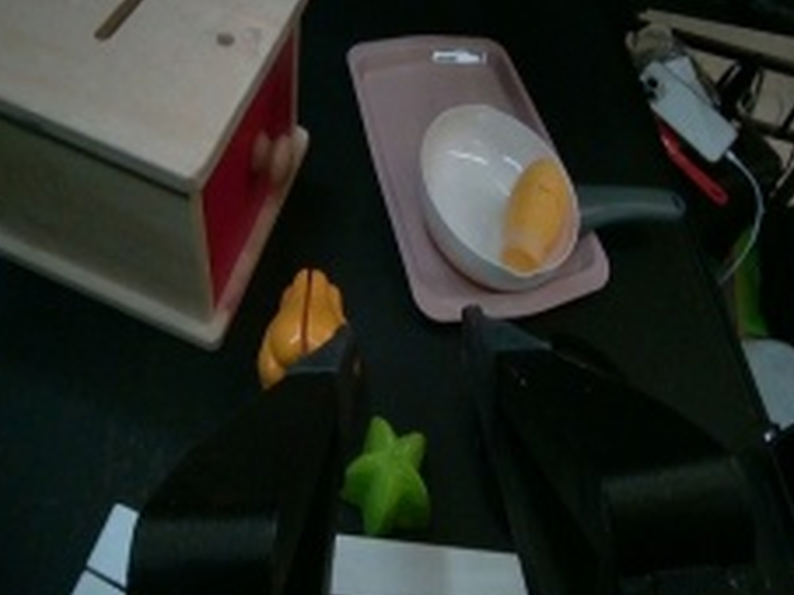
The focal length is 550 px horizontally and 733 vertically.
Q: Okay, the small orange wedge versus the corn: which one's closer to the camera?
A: The small orange wedge
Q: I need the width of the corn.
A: Approx. 4.0cm
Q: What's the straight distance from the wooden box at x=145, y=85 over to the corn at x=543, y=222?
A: Approx. 23.1cm
